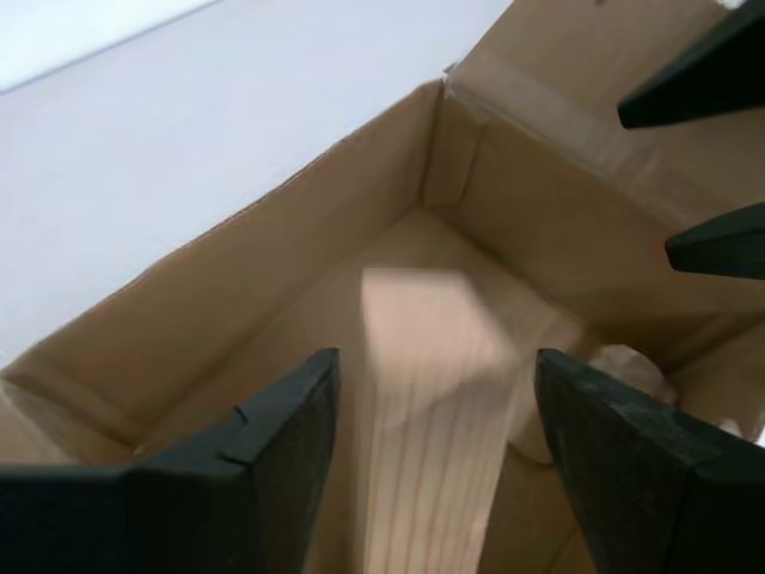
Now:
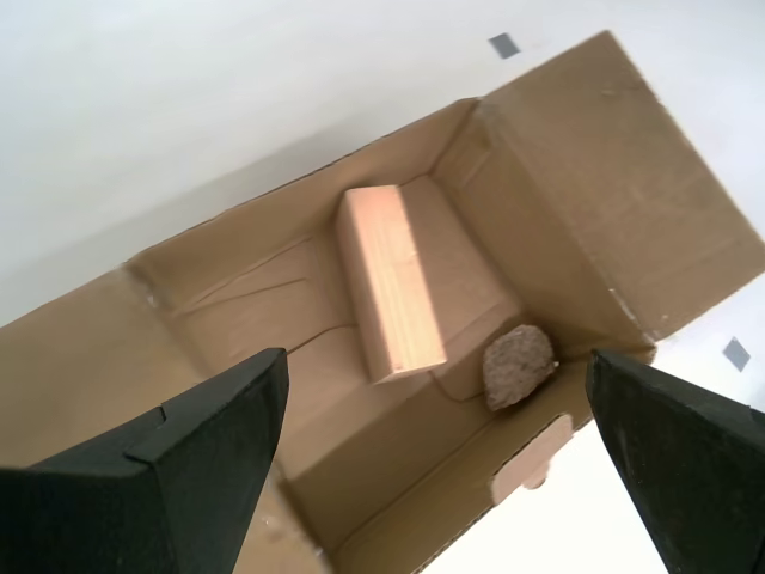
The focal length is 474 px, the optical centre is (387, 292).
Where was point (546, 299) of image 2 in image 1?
[613, 297]
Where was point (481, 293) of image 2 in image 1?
[526, 319]
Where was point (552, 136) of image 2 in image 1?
[548, 80]
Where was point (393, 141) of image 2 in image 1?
[355, 147]
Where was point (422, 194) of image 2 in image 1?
[418, 227]
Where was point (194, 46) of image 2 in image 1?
[131, 149]
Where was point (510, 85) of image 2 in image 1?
[476, 46]
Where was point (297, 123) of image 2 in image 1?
[256, 194]
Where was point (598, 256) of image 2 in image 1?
[665, 205]
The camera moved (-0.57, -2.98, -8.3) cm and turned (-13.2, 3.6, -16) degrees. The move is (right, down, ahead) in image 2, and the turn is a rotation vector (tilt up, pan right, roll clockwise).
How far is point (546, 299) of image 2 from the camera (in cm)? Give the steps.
In image 1: (613, 297)
Lens distortion: small
Without the rotation = (613, 297) rotated by (13.2, -3.6, 16) degrees = (585, 247)
Shift in y = 247 - 299 = -52 px
Pixels from centre = 247 - 292 = -45 px
Depth = (focal length × move down - pixels from centre × move ahead) / shift = (474 × (-2.98) - (-45) × (-8.3)) / (-52) = (-1412.52 - 373.5) / (-52) = -1786.02 / (-52) = 34.3 cm
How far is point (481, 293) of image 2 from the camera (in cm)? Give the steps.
In image 1: (526, 319)
Lens distortion: small
Without the rotation = (526, 319) rotated by (13.2, -3.6, 16) degrees = (497, 244)
Shift in y = 244 - 293 = -49 px
Pixels from centre = 244 - 292 = -48 px
Depth = (focal length × move down - pixels from centre × move ahead) / shift = (474 × (-2.98) - (-48) × (-8.3)) / (-49) = (-1412.52 - 398.4) / (-49) = -1810.92 / (-49) = 37.0 cm
